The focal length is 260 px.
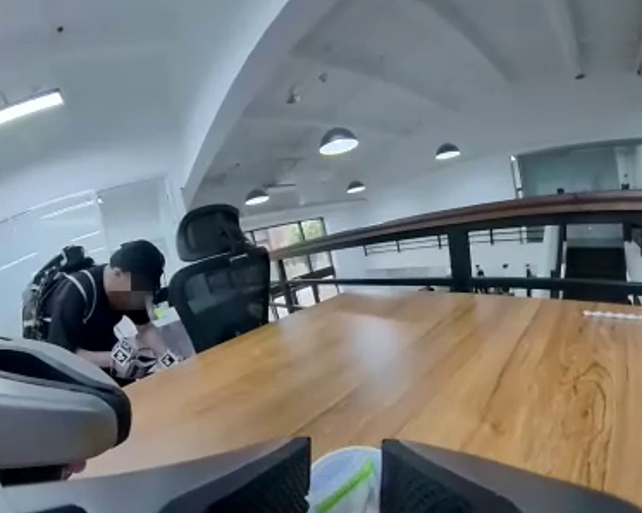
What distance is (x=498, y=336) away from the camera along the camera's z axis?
395 mm

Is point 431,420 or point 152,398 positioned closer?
point 431,420

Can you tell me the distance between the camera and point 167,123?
3356mm

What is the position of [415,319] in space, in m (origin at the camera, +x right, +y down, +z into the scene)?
(0.226, 0.145, 0.580)

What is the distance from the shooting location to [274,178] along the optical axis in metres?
6.61

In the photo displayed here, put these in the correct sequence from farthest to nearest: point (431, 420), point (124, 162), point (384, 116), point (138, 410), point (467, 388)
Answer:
point (384, 116), point (124, 162), point (138, 410), point (467, 388), point (431, 420)

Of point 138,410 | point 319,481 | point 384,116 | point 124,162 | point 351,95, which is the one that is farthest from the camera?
point 384,116

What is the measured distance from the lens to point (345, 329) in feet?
2.04

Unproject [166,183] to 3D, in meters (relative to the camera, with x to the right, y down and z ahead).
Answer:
(-2.117, -1.071, 3.426)

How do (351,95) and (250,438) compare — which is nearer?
(250,438)

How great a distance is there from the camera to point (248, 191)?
634.1 centimetres

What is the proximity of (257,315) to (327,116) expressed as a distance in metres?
5.22

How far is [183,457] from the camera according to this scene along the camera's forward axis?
0.912 ft

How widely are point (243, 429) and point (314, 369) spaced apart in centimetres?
17.7

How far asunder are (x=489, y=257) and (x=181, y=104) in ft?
23.33

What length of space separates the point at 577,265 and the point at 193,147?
22.084ft

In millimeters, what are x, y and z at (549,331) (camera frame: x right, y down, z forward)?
(415, 115, 354)

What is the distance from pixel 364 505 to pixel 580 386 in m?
0.32

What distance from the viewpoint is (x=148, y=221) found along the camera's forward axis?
351.0 centimetres

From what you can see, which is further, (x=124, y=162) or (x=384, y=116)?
(x=384, y=116)

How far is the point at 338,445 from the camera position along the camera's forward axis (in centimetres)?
25.1

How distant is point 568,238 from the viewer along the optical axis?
14.627 feet

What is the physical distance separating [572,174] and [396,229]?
20.976 ft
